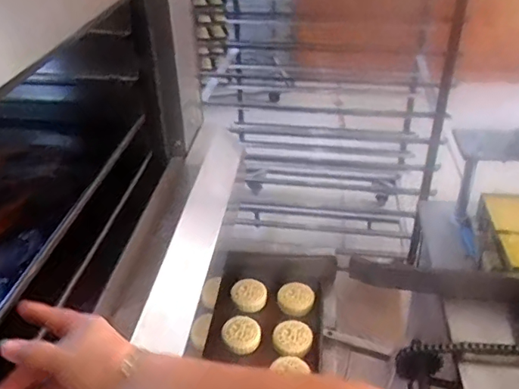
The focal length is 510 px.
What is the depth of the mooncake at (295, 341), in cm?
93.8
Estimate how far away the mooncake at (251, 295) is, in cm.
102.7
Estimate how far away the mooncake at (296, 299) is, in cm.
103.2
